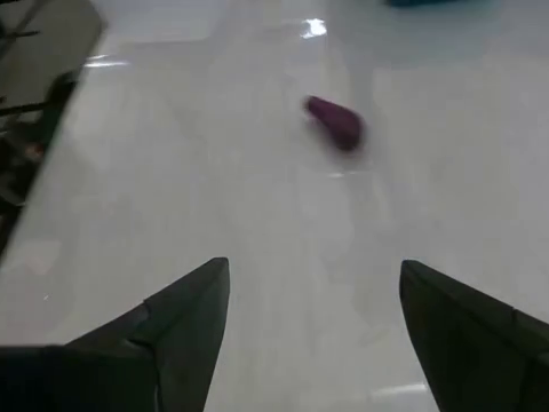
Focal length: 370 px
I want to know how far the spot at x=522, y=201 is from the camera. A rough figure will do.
22 centimetres

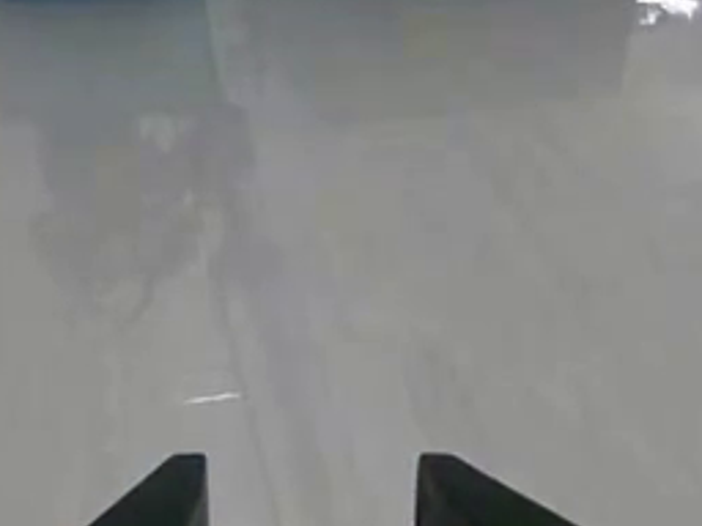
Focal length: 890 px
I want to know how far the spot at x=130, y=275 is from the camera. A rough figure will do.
27 centimetres

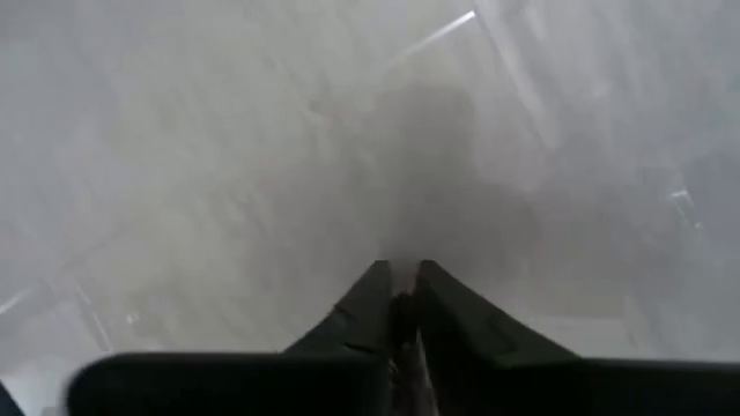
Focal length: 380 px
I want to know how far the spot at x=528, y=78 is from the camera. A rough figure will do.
9 centimetres

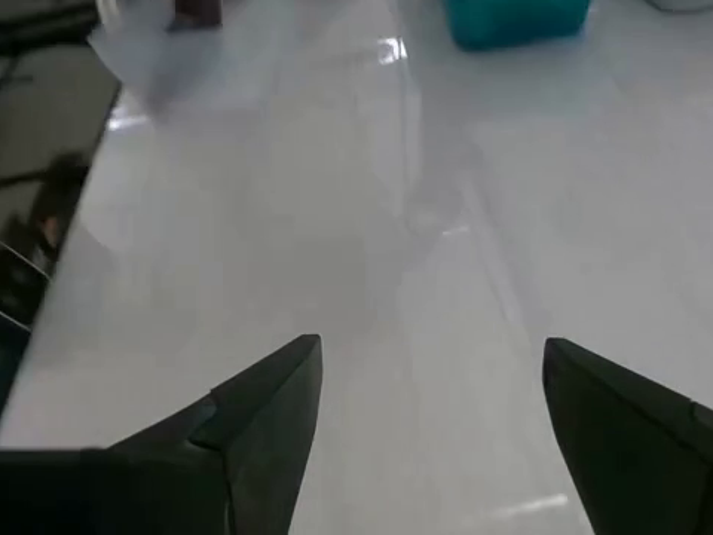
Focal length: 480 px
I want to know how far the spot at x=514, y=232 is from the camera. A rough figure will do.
28 centimetres

